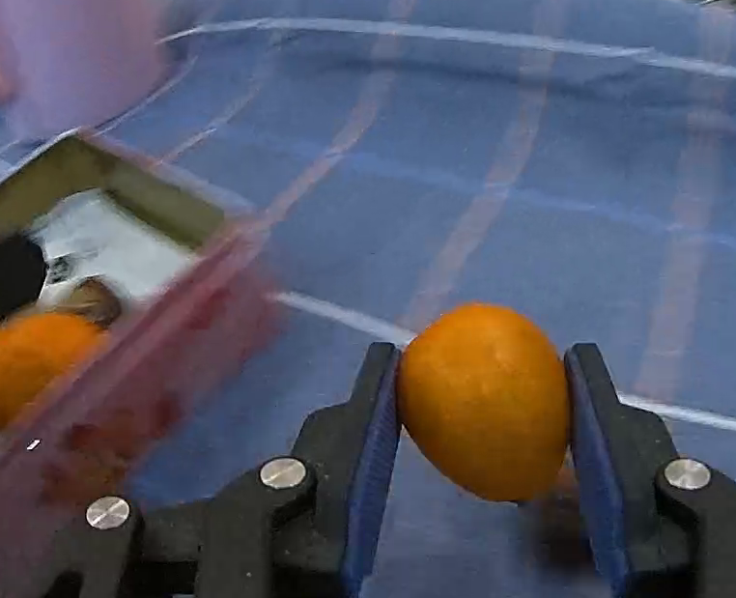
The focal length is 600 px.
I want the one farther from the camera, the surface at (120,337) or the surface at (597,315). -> the surface at (597,315)
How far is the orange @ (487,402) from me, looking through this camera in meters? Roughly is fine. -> 0.10 m
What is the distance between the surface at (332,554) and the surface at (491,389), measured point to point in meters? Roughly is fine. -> 0.04 m
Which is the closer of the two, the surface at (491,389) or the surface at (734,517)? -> the surface at (734,517)
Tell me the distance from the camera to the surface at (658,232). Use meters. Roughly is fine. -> 0.23 m
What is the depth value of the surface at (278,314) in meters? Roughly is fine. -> 0.22 m
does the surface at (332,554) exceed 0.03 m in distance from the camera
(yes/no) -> yes
